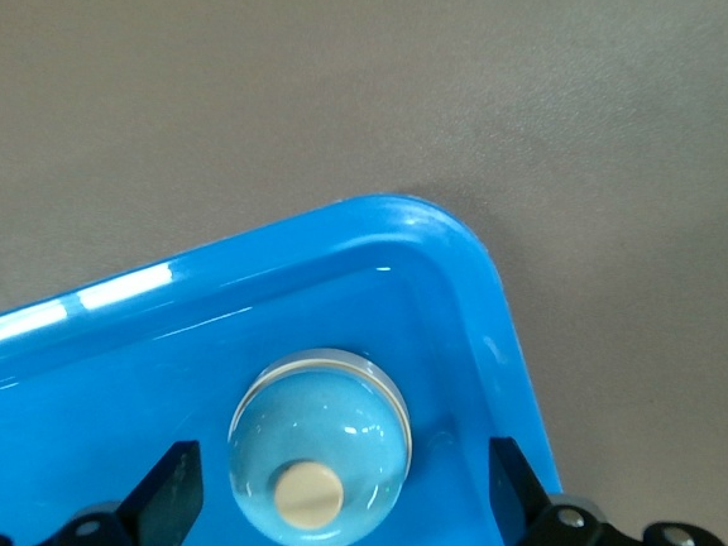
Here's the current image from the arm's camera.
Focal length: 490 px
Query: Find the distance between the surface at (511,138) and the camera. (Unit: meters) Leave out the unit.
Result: 0.172
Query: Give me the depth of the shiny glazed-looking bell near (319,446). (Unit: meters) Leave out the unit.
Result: 0.146
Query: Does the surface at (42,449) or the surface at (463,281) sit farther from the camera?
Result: surface at (42,449)
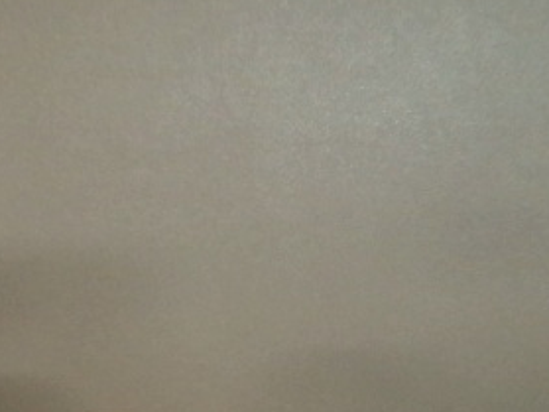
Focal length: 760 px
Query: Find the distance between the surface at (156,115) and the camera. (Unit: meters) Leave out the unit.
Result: 0.288
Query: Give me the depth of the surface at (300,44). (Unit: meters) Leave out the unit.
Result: 0.300
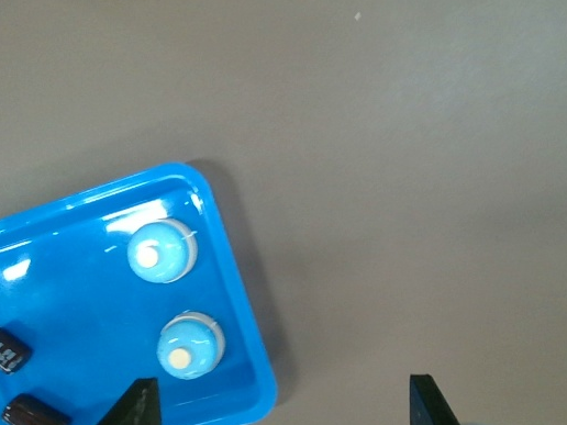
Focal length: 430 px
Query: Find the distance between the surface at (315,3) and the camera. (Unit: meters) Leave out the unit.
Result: 0.396
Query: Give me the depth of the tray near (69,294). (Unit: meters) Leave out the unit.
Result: 0.455
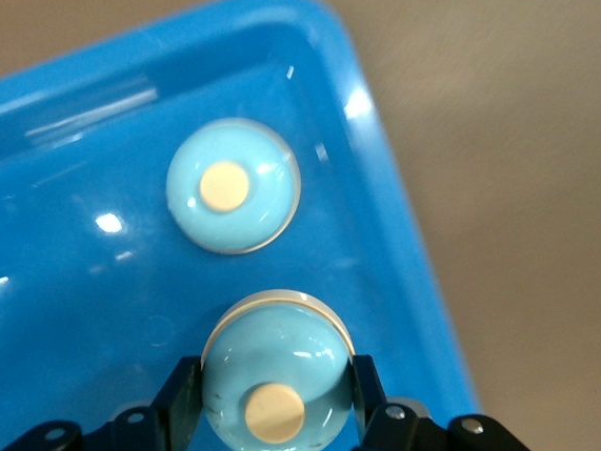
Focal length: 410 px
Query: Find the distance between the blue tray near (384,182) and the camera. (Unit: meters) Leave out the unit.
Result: 0.181
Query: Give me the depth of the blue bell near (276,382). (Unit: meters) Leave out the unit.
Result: 0.135
